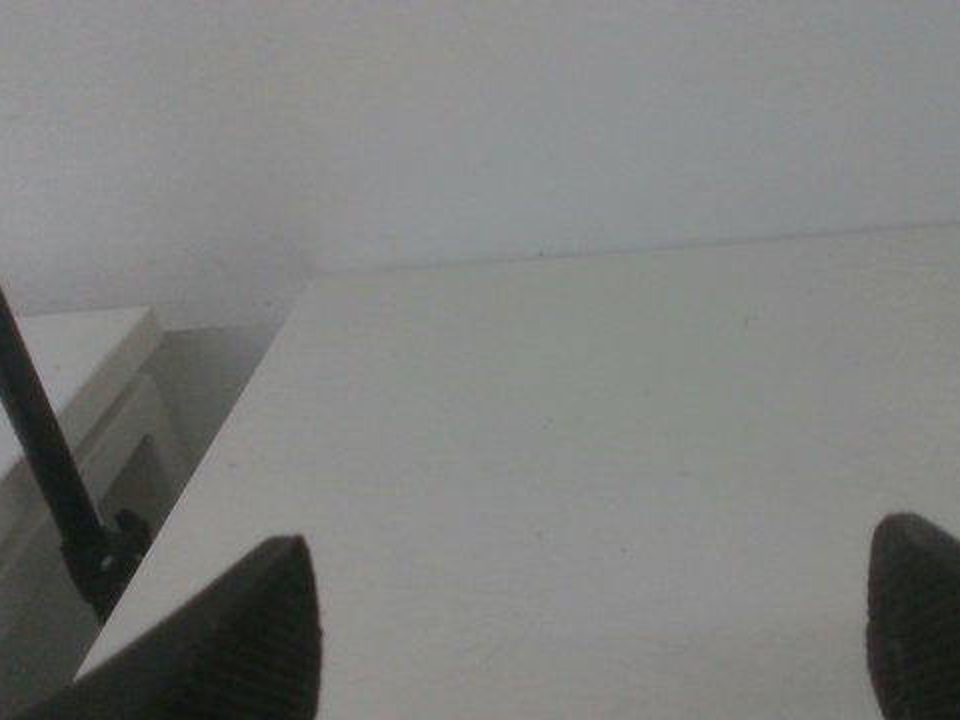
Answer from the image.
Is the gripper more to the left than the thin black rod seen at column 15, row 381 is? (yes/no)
No.
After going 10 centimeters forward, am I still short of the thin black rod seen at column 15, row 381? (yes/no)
Yes.
